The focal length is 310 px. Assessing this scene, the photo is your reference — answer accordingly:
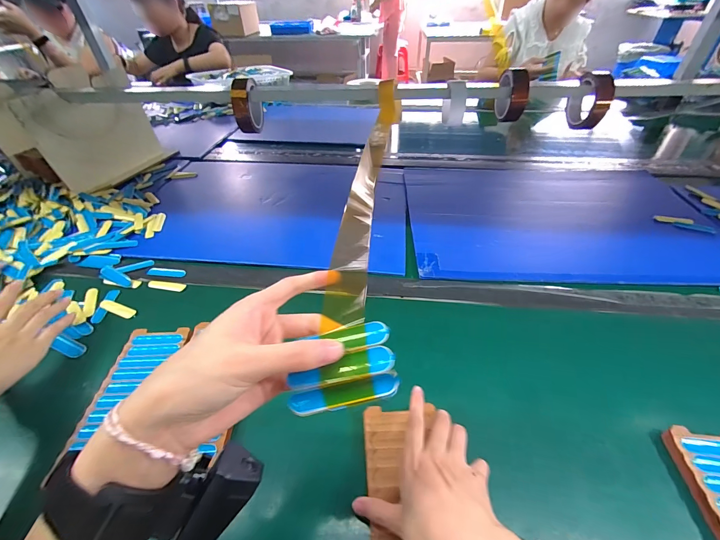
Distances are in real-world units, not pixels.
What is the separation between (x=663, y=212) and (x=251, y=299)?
31.74 inches

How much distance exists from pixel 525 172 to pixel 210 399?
32.53 inches

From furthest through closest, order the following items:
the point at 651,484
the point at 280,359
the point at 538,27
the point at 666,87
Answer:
the point at 538,27 > the point at 666,87 > the point at 651,484 > the point at 280,359

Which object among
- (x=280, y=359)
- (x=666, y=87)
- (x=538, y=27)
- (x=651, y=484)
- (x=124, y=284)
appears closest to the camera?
(x=280, y=359)

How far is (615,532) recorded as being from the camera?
0.26m

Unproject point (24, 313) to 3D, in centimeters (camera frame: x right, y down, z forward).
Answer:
(-40.6, 5.3, 38.0)

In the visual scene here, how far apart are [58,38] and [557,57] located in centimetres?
264.2

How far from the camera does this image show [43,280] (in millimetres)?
527

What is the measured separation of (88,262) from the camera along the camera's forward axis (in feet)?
1.80

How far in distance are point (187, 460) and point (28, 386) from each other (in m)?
0.37

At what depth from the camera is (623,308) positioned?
445 mm

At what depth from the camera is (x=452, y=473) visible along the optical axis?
0.794 ft

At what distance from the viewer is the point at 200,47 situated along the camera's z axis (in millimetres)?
1681

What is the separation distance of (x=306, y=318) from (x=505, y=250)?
1.485ft

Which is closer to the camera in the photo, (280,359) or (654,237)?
(280,359)

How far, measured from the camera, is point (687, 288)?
0.48 meters

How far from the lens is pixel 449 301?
462mm

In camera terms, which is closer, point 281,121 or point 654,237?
point 654,237

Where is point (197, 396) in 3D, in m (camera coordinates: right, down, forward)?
(-0.079, 0.062, 0.152)

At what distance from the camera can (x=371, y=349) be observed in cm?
17.6

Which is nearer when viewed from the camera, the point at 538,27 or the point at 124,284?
the point at 124,284

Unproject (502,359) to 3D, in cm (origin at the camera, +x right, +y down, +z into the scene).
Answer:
(17.8, 11.1, 39.0)

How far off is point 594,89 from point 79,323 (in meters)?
0.97
